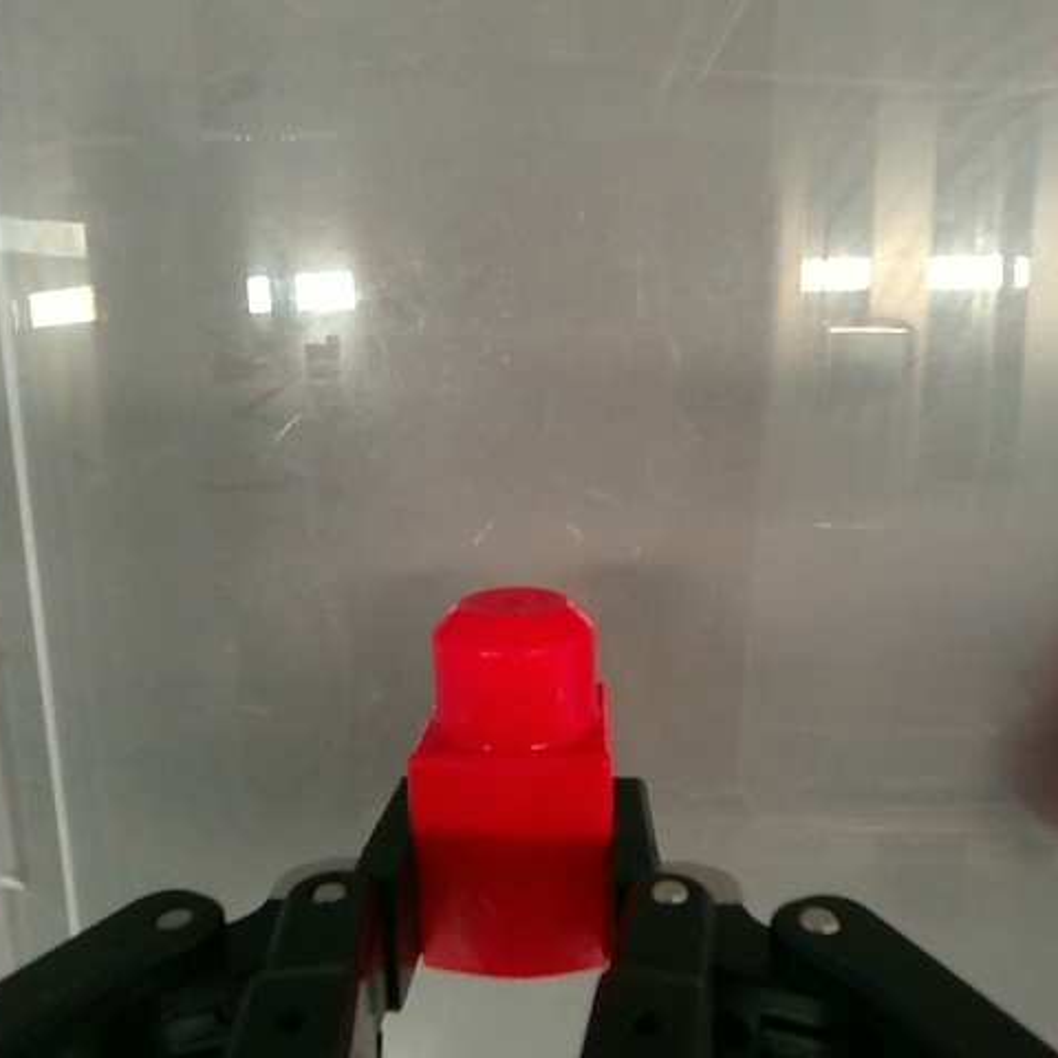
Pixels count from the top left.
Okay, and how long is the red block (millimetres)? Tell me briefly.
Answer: The estimated length of the red block is 61 millimetres.
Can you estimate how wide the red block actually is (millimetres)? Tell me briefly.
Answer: To fit around the red block, the fingers should spread 31 millimetres.
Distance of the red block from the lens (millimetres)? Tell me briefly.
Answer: The distance from the camera to the red block is 129 millimetres.
